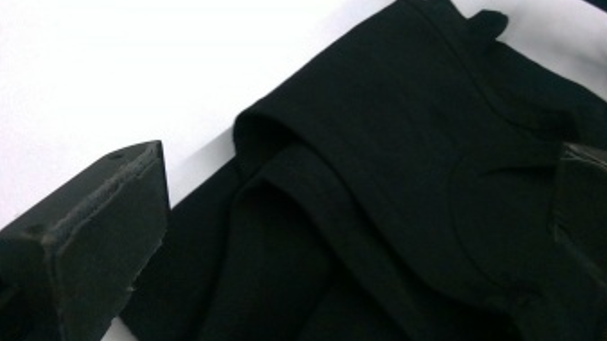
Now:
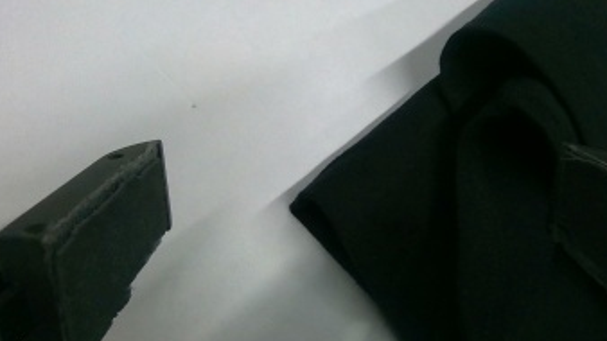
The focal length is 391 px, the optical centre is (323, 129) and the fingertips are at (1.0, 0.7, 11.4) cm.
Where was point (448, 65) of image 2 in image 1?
[240, 141]
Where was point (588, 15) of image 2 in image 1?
[382, 69]
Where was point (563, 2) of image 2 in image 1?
[353, 64]
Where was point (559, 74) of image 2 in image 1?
[325, 136]
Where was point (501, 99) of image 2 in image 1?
[261, 171]
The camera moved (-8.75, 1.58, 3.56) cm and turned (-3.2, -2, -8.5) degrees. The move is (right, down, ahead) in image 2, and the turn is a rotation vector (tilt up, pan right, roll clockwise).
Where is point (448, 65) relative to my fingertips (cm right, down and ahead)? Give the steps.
Same point in image 1: (240, 141)
Lens distortion: small
Corrected for the turn = (240, 141) rotated by (3.2, 2, 8.5) degrees = (255, 108)
Shift in x = 255 − 448 = -193 px
Pixels from centre = 255 − 323 = -68 px
Depth = (focal length × move right − pixels from centre × move ahead) ÷ shift = (391 × (-8.75) − (-68) × 3.56) ÷ (-193) = (-3421.25 − (-242.08)) ÷ (-193) = -3179.17 ÷ (-193) = 16.5 cm
Right of the camera = (x − centre x) × depth ÷ focal length = (448 − 323) × 16.5 ÷ 391 = 5.3 cm
Down from the camera = (y − centre y) × depth ÷ focal length = (65 − 129) × 16.5 ÷ 391 = -2.7 cm
Offset = (right, down, depth) − fingertips = (5.3, -2.7, 16.5) − (1.0, 0.7, 11.4) = (4.3, -3.4, 5.1) cm
Between the fingers? no
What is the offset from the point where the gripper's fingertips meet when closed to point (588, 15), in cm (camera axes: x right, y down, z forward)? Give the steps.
Same point in image 1: (382, 69)
Lens distortion: small
Corrected for the turn = (382, 69) rotated by (3.2, 2, 8.5) degrees = (407, 57)
Shift in x = 407 − 588 = -181 px
Pixels from centre = 407 − 323 = 84 px
Depth = (focal length × move right − pixels from centre × move ahead) ÷ shift = (391 × (-8.75) − 84 × 3.56) ÷ (-181) = (-3421.25 − 299.04) ÷ (-181) = -3720.29 ÷ (-181) = 20.6 cm
Right of the camera ≈ 14.1 cm
Down from the camera ≈ -6.1 cm
Offset = (right, down, depth) − fingertips = (14.1, -6.1, 20.6) − (1.0, 0.7, 11.4) = (13.1, -6.8, 9.2) cm
Between the fingers? no
